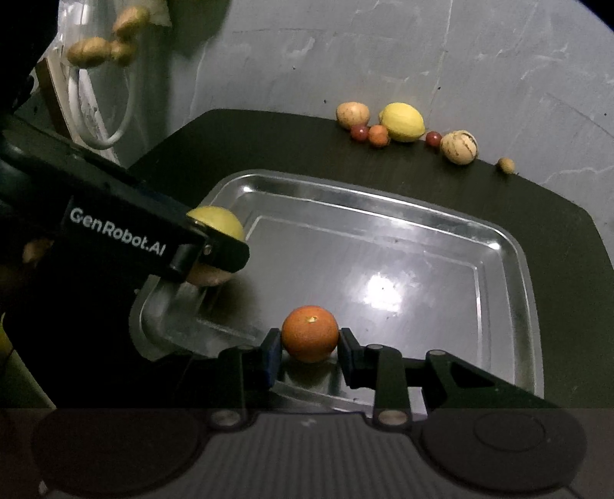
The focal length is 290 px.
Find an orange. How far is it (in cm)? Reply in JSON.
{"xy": [310, 333], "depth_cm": 14.0}
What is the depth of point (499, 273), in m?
0.232
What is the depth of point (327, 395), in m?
0.170
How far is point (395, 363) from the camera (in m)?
0.087
